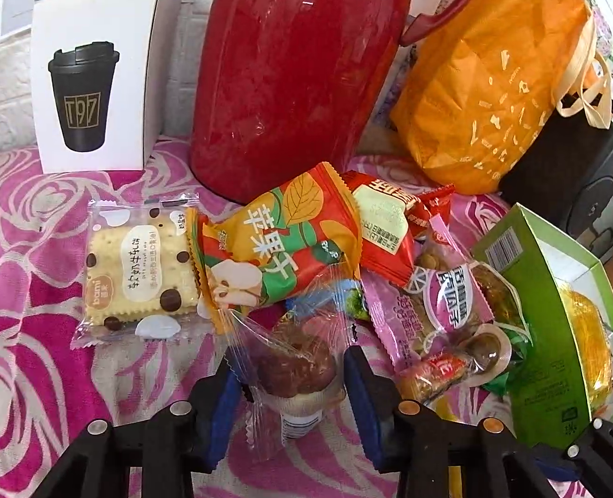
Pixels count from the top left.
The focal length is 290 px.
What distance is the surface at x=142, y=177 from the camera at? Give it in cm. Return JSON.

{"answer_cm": 18.2}

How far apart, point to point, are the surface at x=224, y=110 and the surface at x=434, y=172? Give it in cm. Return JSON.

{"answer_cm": 18.4}

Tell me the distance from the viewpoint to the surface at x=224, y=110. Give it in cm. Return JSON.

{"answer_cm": 16.9}

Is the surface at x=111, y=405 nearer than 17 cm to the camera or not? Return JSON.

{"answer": true}

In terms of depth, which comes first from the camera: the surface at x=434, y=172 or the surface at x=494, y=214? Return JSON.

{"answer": "surface at x=434, y=172"}

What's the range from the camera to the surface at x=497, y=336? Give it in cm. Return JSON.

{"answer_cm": 15.5}

